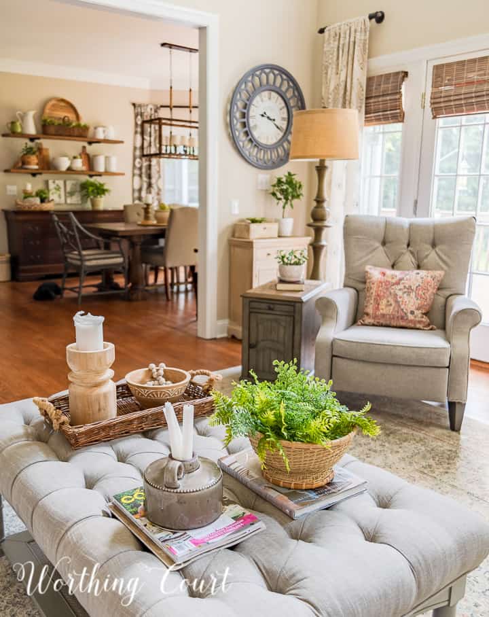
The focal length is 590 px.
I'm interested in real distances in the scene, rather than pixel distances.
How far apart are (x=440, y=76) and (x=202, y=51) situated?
68.1 inches

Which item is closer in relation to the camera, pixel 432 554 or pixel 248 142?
pixel 432 554

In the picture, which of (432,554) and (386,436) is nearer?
(432,554)

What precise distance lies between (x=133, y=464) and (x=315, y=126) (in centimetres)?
260

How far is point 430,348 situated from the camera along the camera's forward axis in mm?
2930

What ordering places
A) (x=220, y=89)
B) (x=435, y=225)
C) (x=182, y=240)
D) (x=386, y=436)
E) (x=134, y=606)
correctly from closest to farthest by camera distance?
(x=134, y=606) < (x=386, y=436) < (x=435, y=225) < (x=220, y=89) < (x=182, y=240)

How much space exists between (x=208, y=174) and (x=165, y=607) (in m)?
3.76

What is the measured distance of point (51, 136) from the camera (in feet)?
25.5

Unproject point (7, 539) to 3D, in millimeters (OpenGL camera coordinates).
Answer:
(-789, -766, -1945)

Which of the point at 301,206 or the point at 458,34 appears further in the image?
the point at 301,206

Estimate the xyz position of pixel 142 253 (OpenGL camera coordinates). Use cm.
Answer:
(-114, 61, -655)

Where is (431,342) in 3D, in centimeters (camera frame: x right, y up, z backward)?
(95, -17, -297)

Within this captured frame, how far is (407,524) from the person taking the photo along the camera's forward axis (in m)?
1.36

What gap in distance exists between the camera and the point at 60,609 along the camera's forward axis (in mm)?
1603

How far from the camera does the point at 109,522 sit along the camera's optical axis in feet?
4.40

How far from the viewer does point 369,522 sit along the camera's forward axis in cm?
138

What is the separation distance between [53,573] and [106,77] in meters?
7.97

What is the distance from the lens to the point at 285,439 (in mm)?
1397

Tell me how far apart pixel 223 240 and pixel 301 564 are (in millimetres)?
3637

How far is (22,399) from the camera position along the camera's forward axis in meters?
3.31

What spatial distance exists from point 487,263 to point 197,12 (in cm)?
272

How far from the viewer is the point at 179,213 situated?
19.4ft

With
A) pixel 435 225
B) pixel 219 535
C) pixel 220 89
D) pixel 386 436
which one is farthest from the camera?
pixel 220 89
